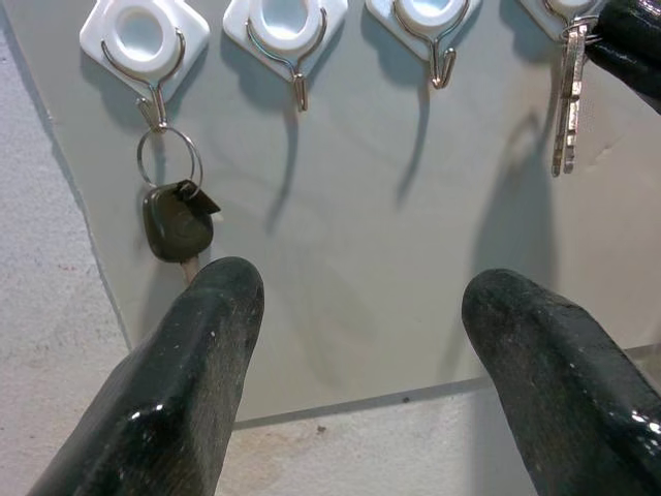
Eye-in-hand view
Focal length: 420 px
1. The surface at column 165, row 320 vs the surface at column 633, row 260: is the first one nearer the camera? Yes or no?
yes
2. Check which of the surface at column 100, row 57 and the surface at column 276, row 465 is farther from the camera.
the surface at column 276, row 465
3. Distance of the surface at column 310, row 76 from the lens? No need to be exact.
approx. 19 cm
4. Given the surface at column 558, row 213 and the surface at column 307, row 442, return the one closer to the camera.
the surface at column 558, row 213
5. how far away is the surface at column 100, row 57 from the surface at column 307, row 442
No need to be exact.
approx. 23 cm
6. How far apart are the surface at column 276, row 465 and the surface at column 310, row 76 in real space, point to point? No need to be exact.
approx. 23 cm
